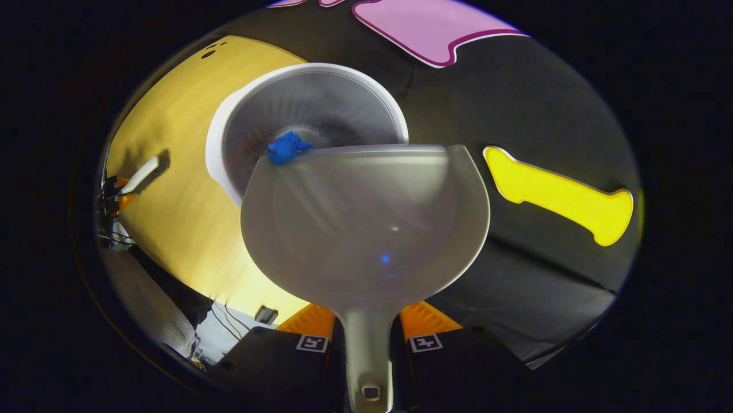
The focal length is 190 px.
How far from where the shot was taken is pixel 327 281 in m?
0.136

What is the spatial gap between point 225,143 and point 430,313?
9.80 inches

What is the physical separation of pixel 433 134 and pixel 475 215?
8.67 inches

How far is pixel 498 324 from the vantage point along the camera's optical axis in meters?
0.401

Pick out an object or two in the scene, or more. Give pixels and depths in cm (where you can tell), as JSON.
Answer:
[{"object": "broom", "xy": [140, 175]}, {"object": "blue crumpled scrap", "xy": [286, 148], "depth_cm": 16.0}, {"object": "white dustpan", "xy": [366, 223], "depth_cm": 16.5}, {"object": "open bin", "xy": [309, 120]}]

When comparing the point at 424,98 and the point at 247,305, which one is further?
the point at 247,305

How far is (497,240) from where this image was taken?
1.569 feet

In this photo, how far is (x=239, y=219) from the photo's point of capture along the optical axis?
0.345m

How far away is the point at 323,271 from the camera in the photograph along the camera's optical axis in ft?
0.479

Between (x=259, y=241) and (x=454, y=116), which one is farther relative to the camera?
(x=454, y=116)

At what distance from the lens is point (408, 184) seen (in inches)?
6.47

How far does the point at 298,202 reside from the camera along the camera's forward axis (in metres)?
0.167

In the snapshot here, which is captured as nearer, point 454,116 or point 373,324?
point 373,324

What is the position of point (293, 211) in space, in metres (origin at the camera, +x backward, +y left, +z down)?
(-0.164, 0.071, 0.001)

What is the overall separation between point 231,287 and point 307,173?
45.3cm

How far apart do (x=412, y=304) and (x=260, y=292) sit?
1.535 ft

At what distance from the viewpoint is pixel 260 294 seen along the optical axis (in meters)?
0.391

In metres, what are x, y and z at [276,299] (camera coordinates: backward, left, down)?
(-0.412, 0.257, 0.280)
